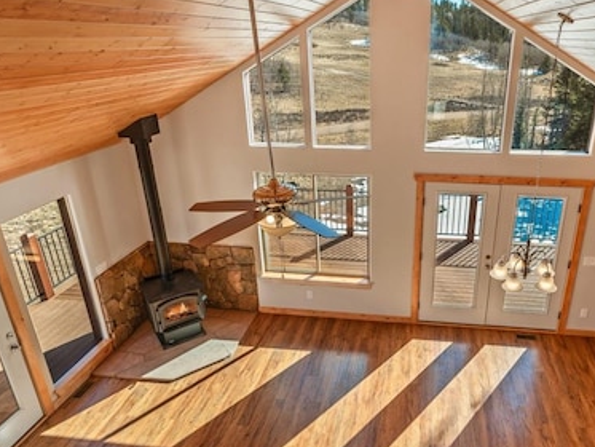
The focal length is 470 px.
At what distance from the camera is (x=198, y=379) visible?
215 inches

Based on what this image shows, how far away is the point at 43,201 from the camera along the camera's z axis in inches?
204

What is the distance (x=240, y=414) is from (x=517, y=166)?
4.10 meters

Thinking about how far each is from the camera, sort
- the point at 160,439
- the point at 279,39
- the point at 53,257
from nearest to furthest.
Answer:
1. the point at 160,439
2. the point at 279,39
3. the point at 53,257

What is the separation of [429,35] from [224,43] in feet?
7.32

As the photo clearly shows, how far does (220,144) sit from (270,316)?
7.87 feet

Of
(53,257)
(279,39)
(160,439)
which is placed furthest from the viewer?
(53,257)

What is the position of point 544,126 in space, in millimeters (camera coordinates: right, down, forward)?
(2824, -1109, 5006)

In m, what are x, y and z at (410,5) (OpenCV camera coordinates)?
(1.23, -2.32, 4.99)

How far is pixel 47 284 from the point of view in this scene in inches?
268

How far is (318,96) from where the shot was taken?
225 inches

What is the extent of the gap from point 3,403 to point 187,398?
164 cm

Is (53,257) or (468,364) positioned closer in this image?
(468,364)

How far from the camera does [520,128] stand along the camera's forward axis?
200 inches

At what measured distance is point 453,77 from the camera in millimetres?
5176

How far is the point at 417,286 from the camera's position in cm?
594

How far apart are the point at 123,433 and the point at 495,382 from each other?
12.7ft

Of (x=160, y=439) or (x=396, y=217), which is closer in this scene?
(x=160, y=439)

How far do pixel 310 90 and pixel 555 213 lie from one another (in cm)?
328

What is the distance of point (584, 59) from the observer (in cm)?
422

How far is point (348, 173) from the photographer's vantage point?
577 cm

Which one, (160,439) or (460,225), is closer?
(160,439)

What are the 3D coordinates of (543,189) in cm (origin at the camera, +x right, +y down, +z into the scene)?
(289, -41, 513)
